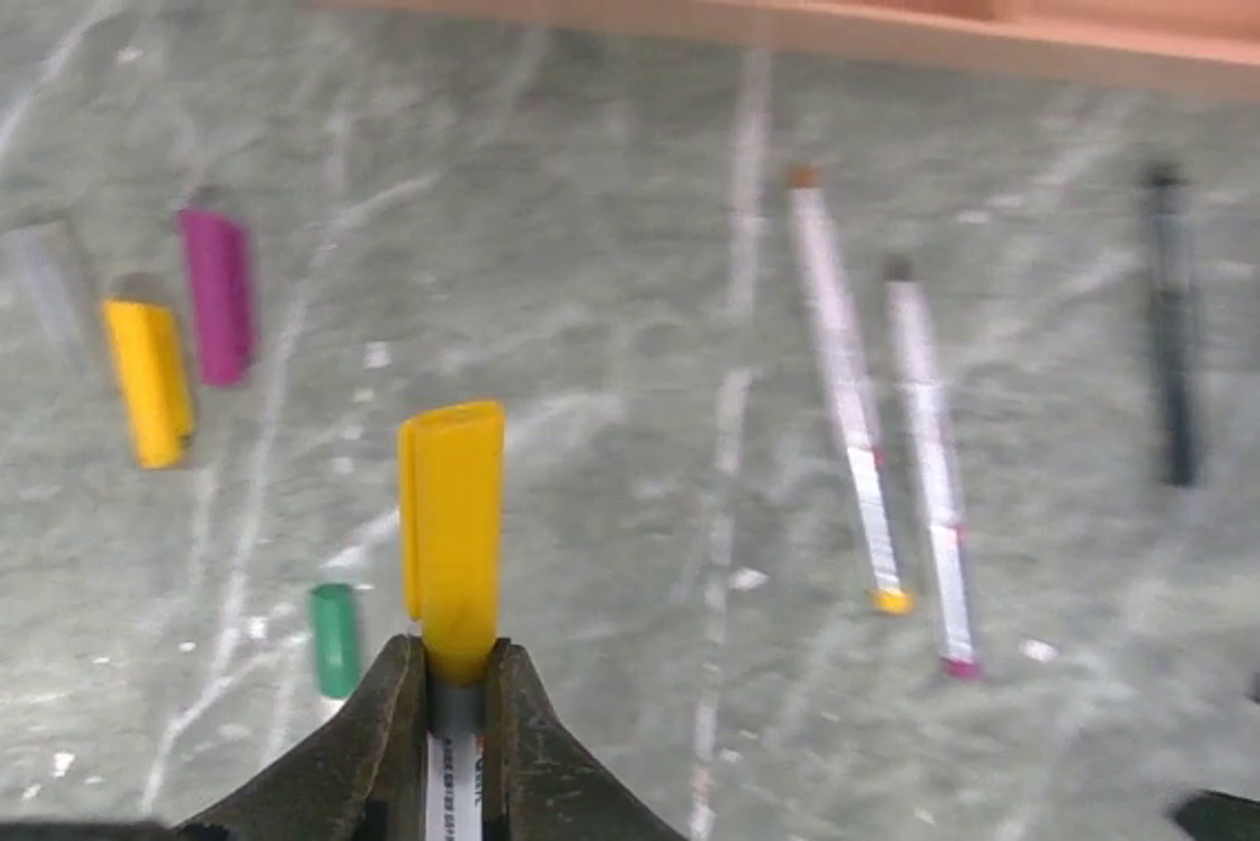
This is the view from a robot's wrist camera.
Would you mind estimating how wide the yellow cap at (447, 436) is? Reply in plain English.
The yellow cap at (447, 436) is roughly 14 millimetres across.

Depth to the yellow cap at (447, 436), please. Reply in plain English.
The yellow cap at (447, 436) has a depth from the camera of 123 millimetres.

